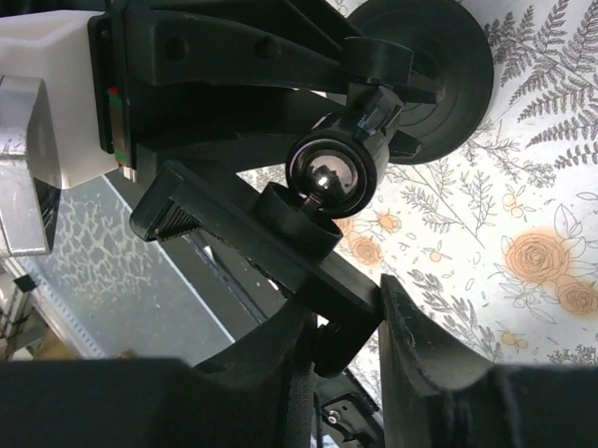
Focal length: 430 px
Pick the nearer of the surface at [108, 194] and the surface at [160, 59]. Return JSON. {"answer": "surface at [160, 59]"}
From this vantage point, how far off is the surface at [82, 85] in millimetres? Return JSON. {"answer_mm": 153}
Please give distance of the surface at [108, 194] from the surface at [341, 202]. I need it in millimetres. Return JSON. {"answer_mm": 506}
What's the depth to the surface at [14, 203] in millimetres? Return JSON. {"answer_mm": 123}
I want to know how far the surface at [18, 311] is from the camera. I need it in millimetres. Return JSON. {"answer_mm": 886}
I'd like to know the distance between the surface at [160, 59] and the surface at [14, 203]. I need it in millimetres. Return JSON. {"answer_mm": 59}
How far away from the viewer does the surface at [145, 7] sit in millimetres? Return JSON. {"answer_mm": 137}
